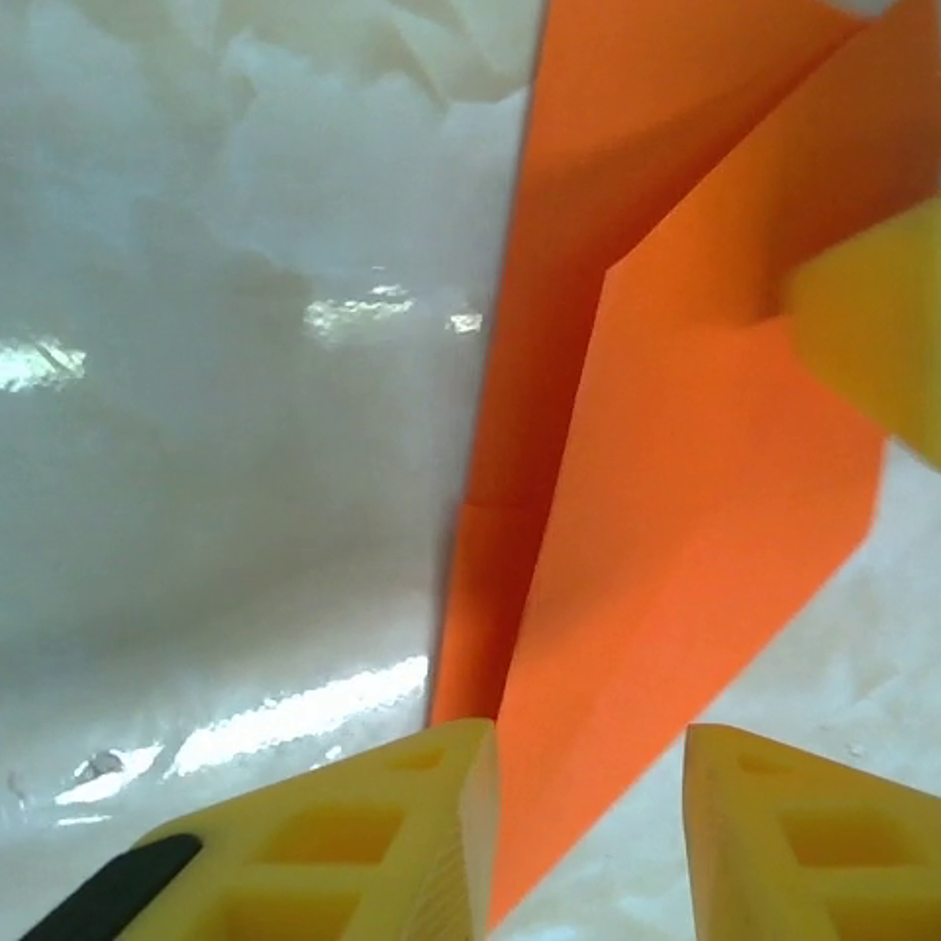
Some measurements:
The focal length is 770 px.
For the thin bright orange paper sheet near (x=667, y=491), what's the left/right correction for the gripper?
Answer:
1.3 cm to the right
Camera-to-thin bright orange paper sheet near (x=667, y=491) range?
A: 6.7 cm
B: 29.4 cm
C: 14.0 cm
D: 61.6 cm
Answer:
C
